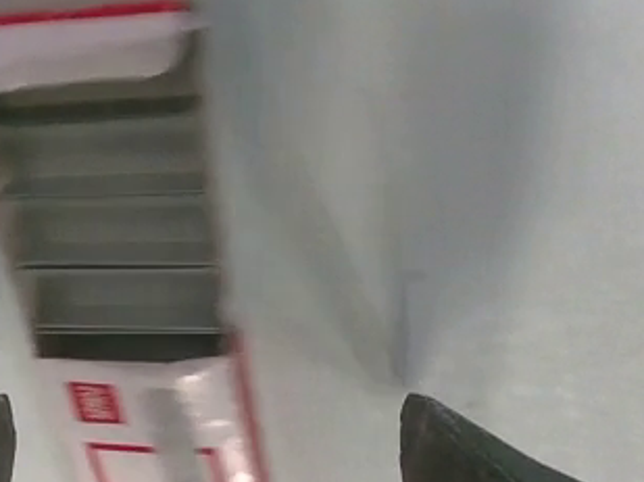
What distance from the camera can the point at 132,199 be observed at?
132 millimetres

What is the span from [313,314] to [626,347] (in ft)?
0.18

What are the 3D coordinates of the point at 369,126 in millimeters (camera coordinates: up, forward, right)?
(17, 128, 7)

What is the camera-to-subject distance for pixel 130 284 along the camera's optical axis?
13.8cm

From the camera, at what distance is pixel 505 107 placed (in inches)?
4.96

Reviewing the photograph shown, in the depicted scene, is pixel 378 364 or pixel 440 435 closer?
pixel 440 435

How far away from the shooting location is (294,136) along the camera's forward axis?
0.13 meters

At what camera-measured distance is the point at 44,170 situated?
13.0cm

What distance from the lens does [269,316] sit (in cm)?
14.8

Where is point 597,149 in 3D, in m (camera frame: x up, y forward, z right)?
(0.013, 0.128, 0.040)

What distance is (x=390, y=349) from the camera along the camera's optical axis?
0.15 m

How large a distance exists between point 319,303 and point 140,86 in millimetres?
50

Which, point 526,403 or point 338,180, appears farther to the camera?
point 526,403

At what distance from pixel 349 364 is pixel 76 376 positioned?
50 millimetres

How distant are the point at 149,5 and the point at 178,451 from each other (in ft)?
0.26

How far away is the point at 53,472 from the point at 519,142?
12.1 centimetres

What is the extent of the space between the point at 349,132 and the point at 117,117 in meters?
0.04

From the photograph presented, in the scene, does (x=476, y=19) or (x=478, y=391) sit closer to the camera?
(x=476, y=19)

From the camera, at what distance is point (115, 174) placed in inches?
5.09

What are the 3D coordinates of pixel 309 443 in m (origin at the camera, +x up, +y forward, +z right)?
(-0.041, 0.164, -0.003)

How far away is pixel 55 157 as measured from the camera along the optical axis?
0.420 ft
